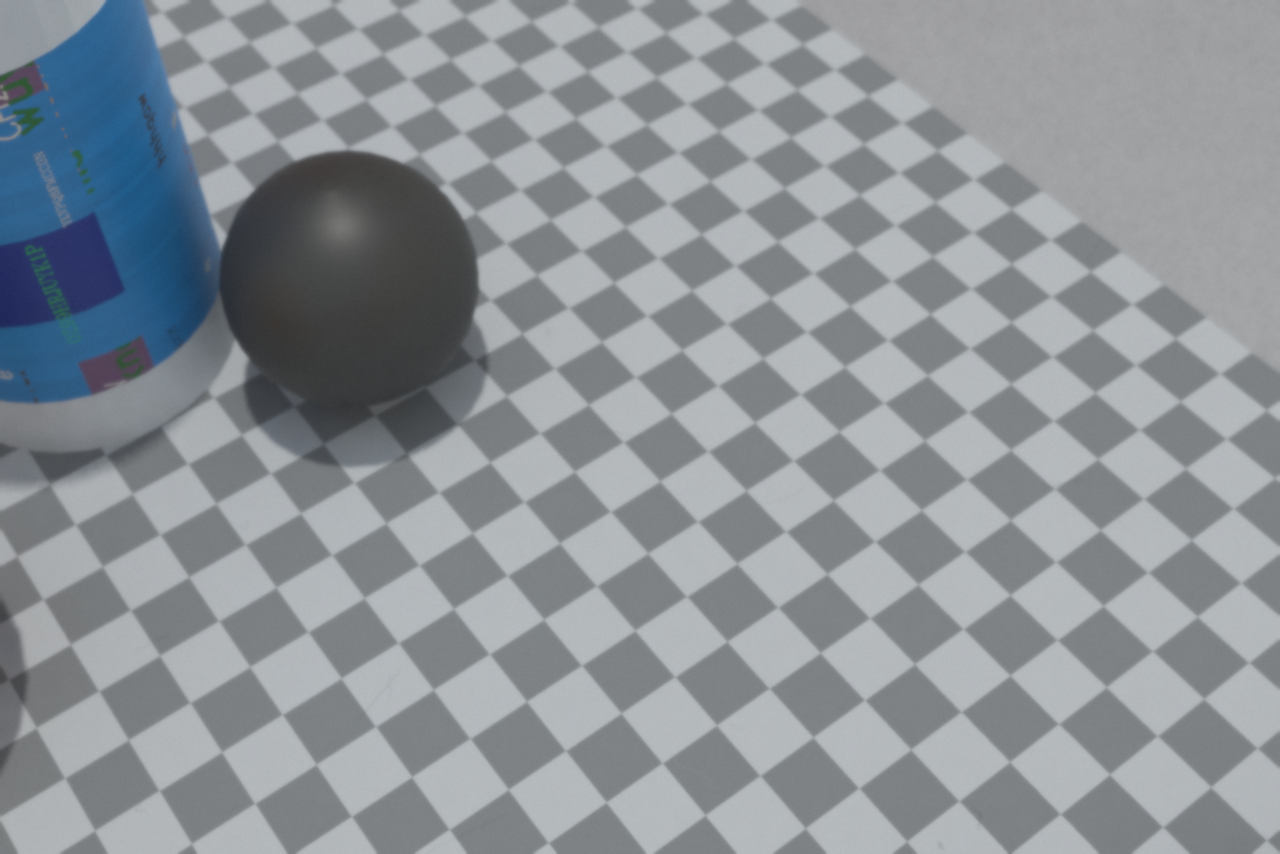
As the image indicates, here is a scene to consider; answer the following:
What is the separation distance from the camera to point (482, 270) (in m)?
0.33

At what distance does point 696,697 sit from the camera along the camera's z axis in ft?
0.89

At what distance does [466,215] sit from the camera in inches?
13.40

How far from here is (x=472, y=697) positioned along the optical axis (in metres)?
0.27

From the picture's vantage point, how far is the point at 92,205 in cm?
26.3

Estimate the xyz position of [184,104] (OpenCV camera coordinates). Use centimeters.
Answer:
(-10.3, -7.3, 36.3)

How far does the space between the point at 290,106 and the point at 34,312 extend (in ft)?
0.35

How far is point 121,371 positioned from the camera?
0.955 feet

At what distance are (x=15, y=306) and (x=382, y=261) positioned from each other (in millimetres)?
62

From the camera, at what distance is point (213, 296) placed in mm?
305

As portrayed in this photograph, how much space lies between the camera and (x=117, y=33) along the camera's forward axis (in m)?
0.25

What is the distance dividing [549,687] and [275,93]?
167 mm

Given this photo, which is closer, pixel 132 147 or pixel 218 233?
pixel 132 147

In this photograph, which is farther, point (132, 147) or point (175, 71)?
point (175, 71)

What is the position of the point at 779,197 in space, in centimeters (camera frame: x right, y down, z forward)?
(3.0, -4.9, 34.3)

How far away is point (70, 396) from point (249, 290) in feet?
0.14

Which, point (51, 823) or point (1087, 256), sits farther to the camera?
point (1087, 256)
